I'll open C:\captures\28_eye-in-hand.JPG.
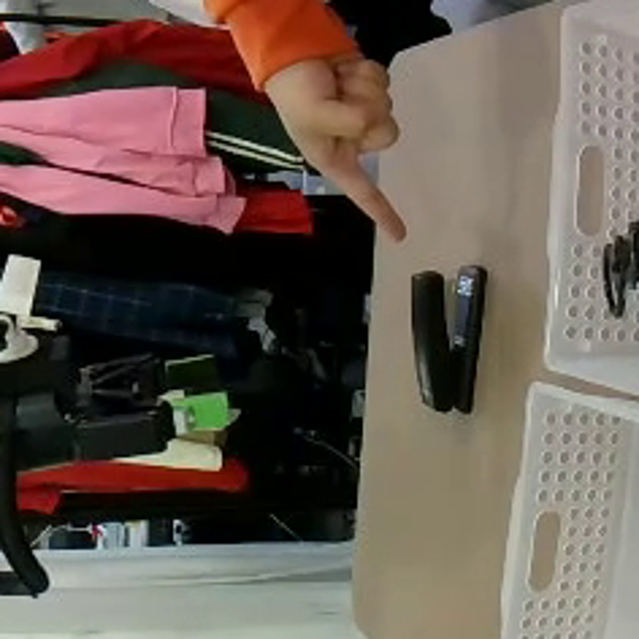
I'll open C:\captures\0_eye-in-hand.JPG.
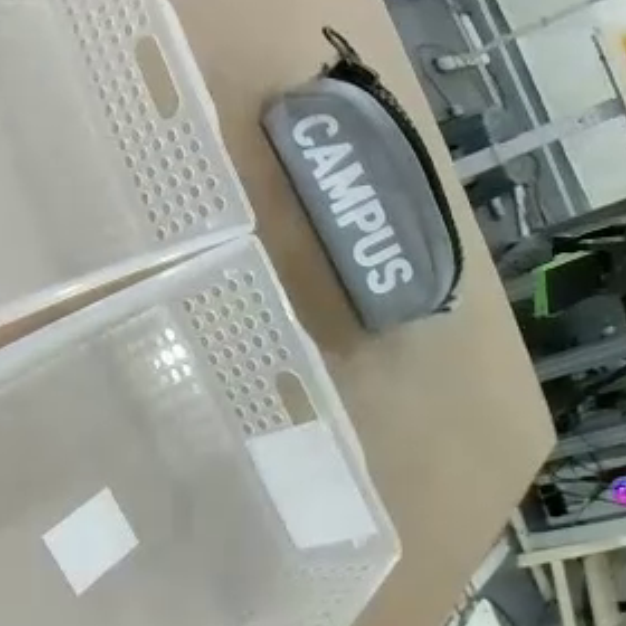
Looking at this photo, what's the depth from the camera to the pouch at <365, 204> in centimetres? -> 61.6 cm
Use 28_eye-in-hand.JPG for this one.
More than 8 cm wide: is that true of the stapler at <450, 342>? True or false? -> False
